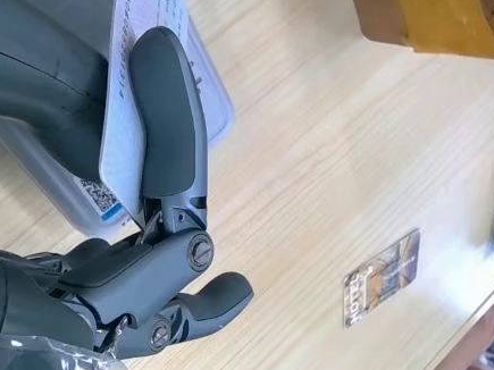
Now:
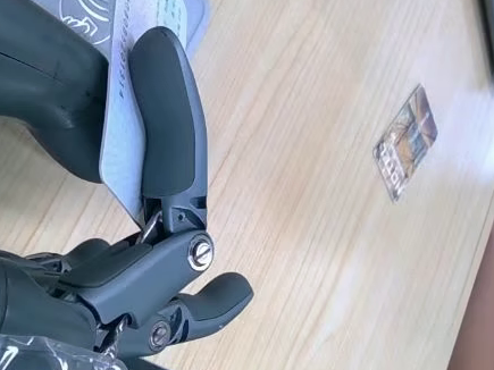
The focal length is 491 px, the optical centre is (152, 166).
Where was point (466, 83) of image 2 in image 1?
[465, 237]
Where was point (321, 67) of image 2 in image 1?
[327, 189]
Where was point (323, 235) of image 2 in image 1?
[262, 339]
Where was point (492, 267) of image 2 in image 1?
out of view
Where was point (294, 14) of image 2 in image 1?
[322, 133]
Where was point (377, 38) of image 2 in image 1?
[395, 176]
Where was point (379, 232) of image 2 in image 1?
[319, 350]
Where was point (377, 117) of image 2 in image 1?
[362, 248]
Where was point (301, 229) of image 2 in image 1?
[243, 329]
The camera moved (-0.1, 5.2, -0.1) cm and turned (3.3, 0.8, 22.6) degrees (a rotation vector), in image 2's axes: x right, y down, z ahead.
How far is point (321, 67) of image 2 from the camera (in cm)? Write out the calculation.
In image 1: (327, 189)
Lens distortion: small
Corrected for the turn = (327, 189) rotated by (-3.3, -0.8, -22.6) degrees = (320, 149)
Disparity in y = 149 - 67 = 82 px
Pixels from centre = 149 - 166 = -17 px
Depth = (focal length × move down - pixels from centre × move ahead) / disparity = (491 × 5.2 - (-17) × (-0.1)) / 82 = (2553.2 - 1.7) / 82 = 2551.5 / 82 = 31.1 cm
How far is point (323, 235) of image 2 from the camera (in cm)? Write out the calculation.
In image 1: (262, 339)
Lens distortion: small
Corrected for the turn = (262, 339) rotated by (-3.3, -0.8, -22.6) degrees = (321, 314)
Disparity in y = 314 - 235 = 79 px
Pixels from centre = 314 - 166 = 148 px
Depth = (focal length × move down - pixels from centre × move ahead) / disparity = (491 × 5.2 - 148 × (-0.1)) / 79 = (2553.2 - (-14.8)) / 79 = 2568 / 79 = 32.5 cm
